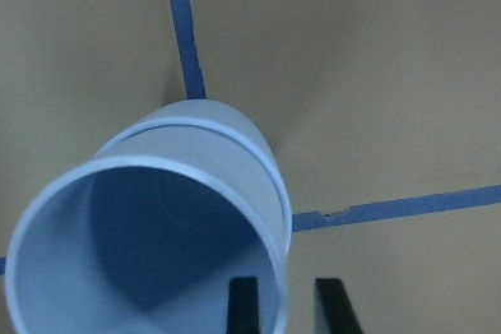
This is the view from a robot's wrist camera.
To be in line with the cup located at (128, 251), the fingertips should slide 5.6 cm to the left.
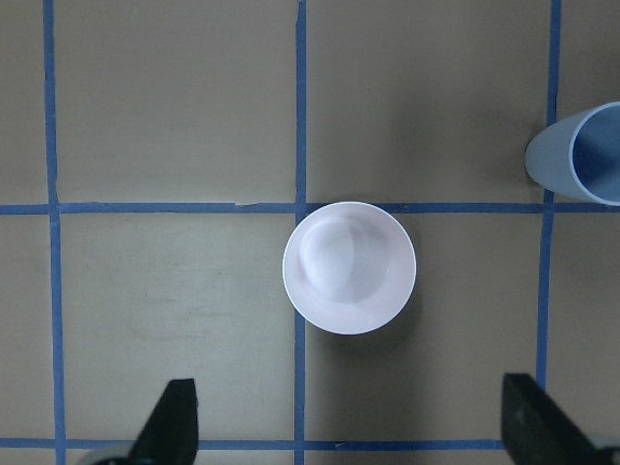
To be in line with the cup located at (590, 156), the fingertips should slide 24.8 cm to the right.
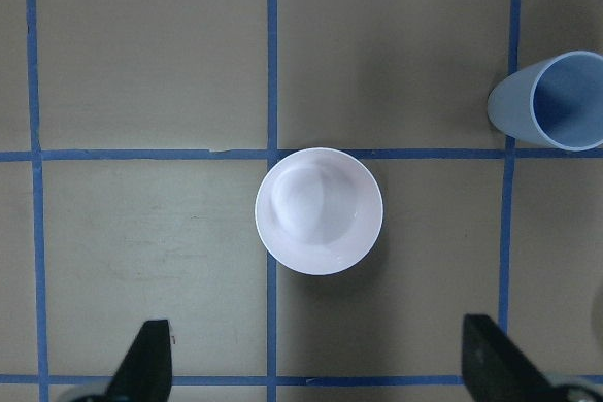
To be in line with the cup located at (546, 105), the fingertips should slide 24.9 cm to the right.
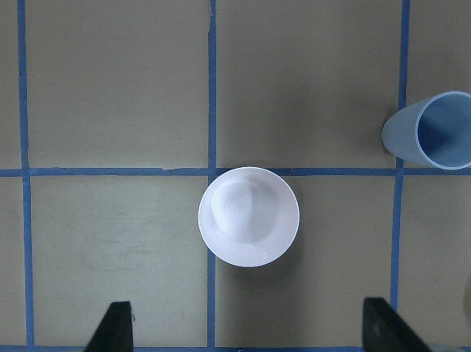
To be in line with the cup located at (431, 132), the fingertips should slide 25.0 cm to the right.
